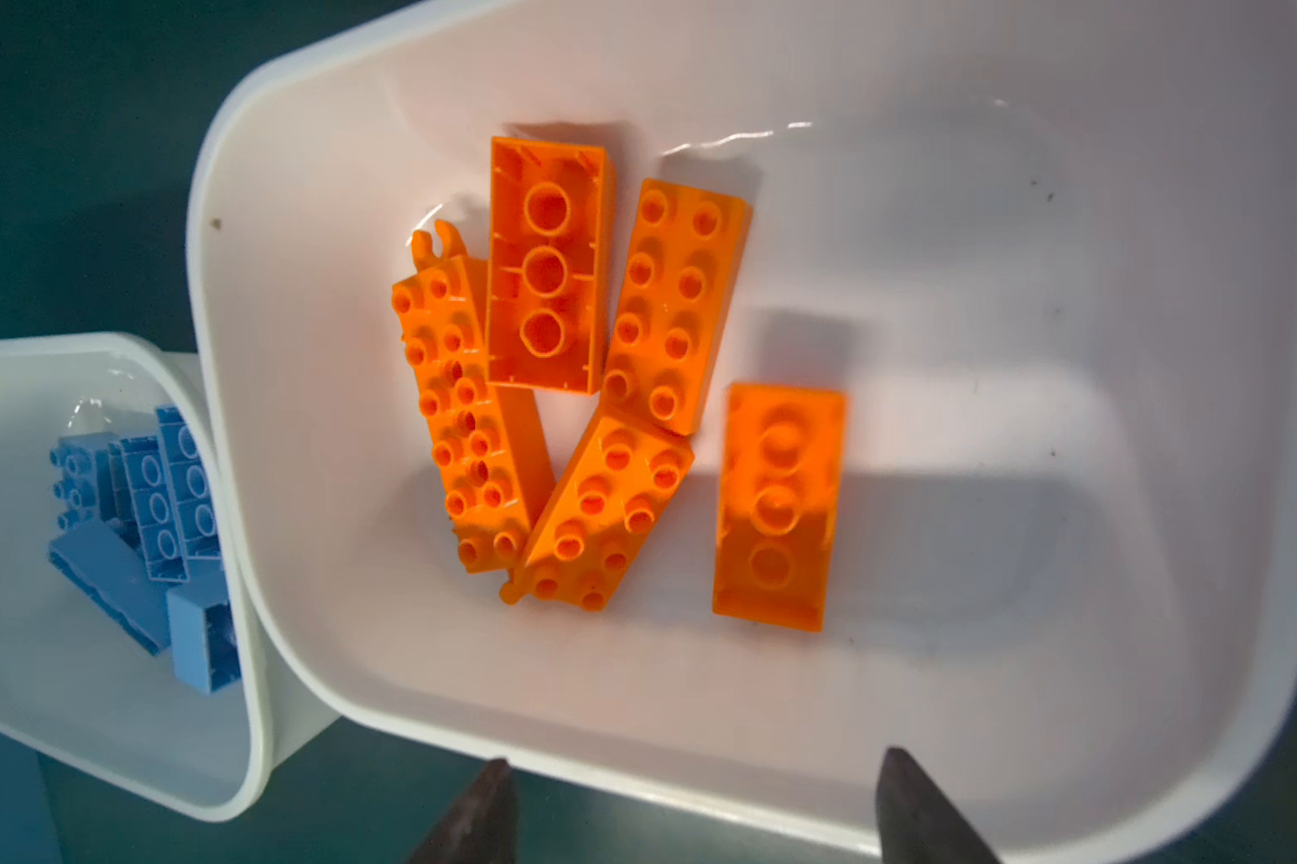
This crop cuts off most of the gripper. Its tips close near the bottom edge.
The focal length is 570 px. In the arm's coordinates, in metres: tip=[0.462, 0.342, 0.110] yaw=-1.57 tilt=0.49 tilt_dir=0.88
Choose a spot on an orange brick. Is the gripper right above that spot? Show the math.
Orange brick: pixel (781, 506)
Going straight down, the gripper lands at: (770, 645)
Gap right in the picture ~ 0.002 m
Gap up in the picture ~ 0.036 m
Picture right, in the arm's axes = (cos(yaw), sin(yaw)) = (cos(-1.57), sin(-1.57)) = (0.001, -1.000)
Picture up, in the arm's axes = (-sin(yaw), cos(yaw)) = (1.000, 0.001)
Move = gap right * picture right + gap up * picture up = 0.002 * (0.001, -1.000) + 0.036 * (1.000, 0.001) = (0.036, -0.002) m
Target = tip + move = (0.462, 0.342) + (0.036, -0.002) = (0.498, 0.340) m
Length of the move = sqrt(0.036**2 + (-0.002)**2) = 0.036 m
Lined up (within 0.02 m)? 0.036 >= 0.02, so no
